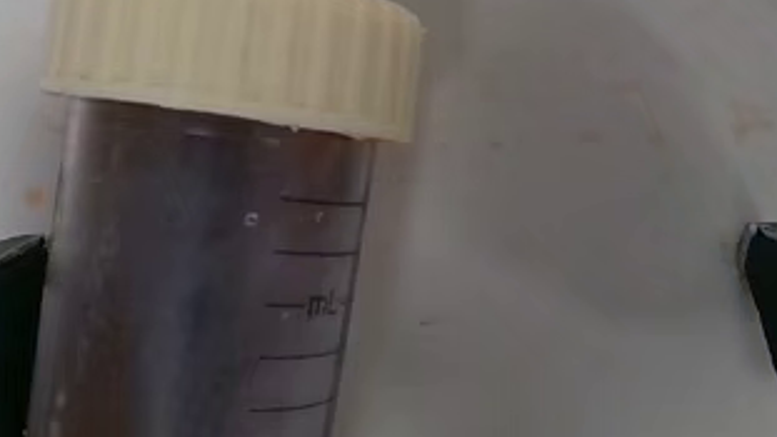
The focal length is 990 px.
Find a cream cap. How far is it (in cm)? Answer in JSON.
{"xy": [196, 33], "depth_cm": 7.6}
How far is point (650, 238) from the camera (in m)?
0.101
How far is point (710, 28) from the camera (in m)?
0.100
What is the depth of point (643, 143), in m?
0.101
